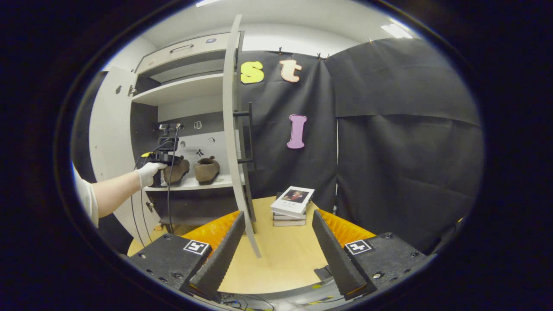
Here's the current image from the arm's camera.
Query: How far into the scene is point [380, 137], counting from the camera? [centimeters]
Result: 68.7
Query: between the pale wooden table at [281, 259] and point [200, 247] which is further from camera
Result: pale wooden table at [281, 259]
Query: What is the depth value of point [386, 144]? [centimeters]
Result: 65.0
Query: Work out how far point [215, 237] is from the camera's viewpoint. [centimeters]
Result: 8.5
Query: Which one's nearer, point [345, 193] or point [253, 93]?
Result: point [253, 93]
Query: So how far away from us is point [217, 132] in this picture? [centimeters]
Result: 69.4
